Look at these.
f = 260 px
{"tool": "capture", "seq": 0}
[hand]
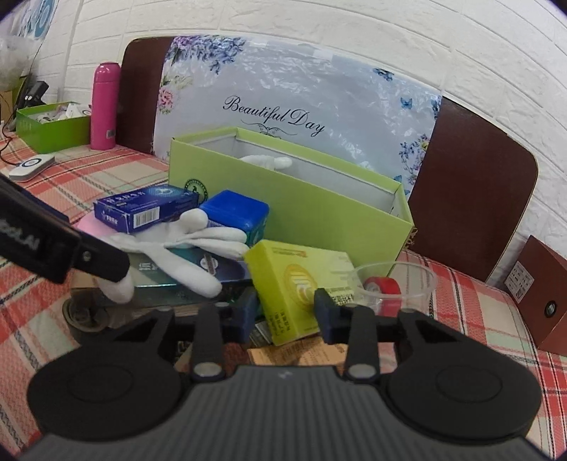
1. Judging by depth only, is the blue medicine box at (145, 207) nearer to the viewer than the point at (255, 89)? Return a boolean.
True
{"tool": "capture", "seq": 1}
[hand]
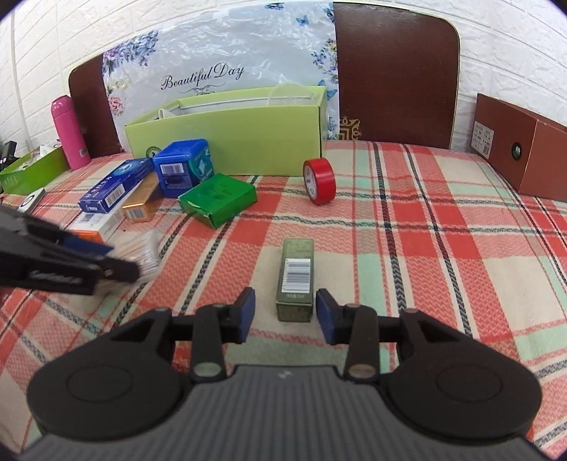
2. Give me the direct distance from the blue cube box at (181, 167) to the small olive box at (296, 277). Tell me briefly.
roughly 19.2 centimetres
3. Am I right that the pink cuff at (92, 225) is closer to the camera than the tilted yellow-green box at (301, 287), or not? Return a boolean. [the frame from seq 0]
False
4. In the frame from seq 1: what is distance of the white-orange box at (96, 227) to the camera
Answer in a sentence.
The white-orange box at (96, 227) sits about 24.1 centimetres away.
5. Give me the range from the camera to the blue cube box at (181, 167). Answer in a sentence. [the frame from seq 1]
It's 27.5 centimetres away.
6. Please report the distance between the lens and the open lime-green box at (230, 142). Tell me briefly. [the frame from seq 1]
Around 30.5 centimetres.
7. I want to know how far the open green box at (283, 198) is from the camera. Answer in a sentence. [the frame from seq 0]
It's about 25.8 centimetres away.
